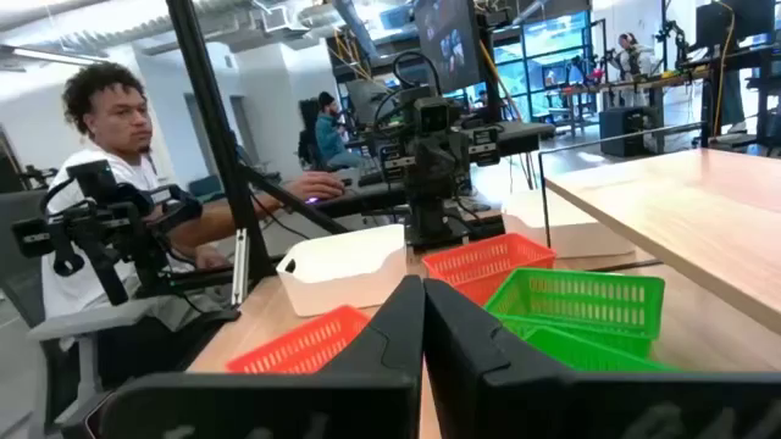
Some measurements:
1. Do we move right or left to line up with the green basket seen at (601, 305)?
right
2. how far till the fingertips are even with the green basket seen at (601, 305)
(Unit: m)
0.271
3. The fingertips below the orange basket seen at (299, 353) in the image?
no
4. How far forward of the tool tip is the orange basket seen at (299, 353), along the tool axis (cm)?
26.6
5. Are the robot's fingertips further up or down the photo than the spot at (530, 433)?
up
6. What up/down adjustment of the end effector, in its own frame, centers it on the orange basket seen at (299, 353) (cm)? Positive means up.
-23.5
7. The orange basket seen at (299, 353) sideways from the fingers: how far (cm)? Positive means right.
-11.1
